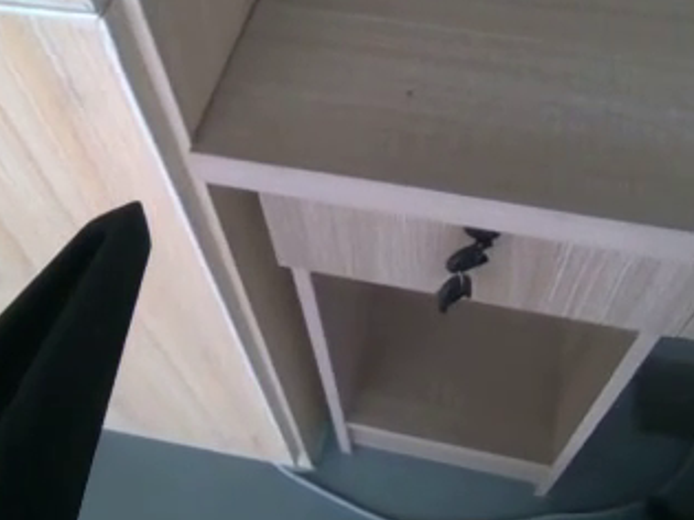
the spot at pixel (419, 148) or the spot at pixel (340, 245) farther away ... the spot at pixel (340, 245)
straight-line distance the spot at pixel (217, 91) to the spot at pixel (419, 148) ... 13.3 centimetres
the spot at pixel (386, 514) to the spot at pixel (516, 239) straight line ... 68.1 centimetres
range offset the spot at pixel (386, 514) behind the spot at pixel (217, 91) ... 56.1 centimetres
